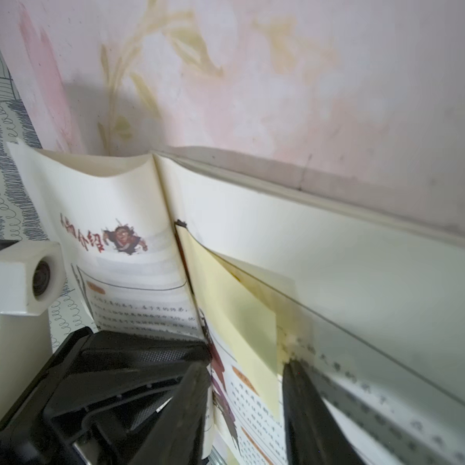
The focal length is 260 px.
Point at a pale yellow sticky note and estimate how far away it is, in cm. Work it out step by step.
Position in the image: (244, 321)
Opposite edges: (176, 227), (276, 368)
Size in the image = sqrt((276 - 176)^2 + (368 - 227)^2) = 173 px
Physical size ≈ 7.9 cm
Distance = focal length * physical size / size in the image = 260 * 7.9 / 173 = 11.9 cm
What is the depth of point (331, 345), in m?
0.086
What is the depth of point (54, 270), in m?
0.145
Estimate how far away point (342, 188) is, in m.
0.064
